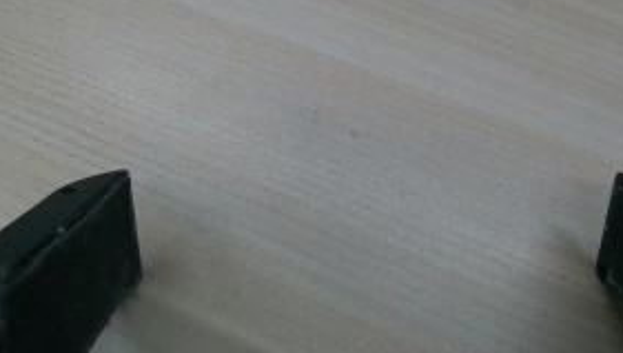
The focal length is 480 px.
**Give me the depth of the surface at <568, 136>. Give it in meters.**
Estimated at 0.111 m.

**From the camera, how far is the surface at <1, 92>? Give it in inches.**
Around 4.7 in.

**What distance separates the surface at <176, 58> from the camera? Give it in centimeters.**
I'd say 12.3 cm.

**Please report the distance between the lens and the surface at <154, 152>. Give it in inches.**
Close to 4.4 in.

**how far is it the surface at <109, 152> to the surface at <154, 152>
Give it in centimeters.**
About 1.0 cm.

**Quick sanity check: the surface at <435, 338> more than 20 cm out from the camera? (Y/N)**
N

